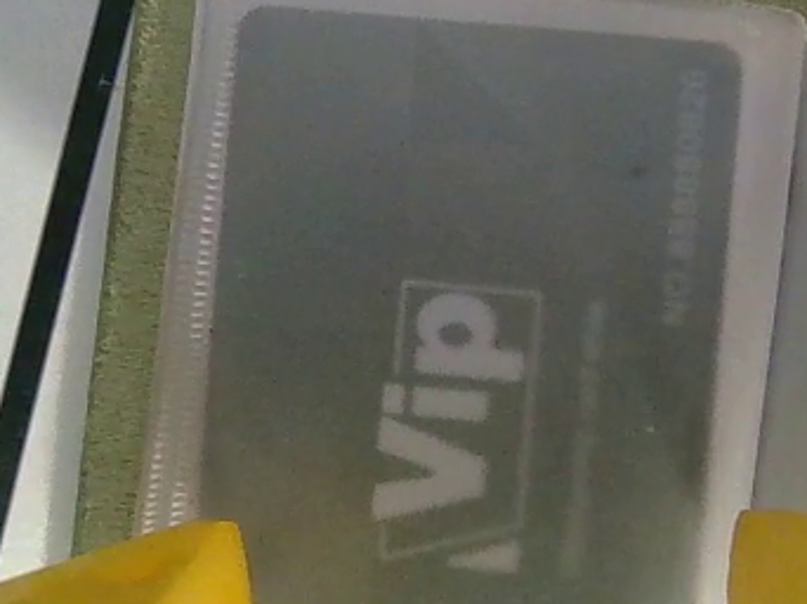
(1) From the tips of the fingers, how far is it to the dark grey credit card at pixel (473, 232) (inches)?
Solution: 1.4
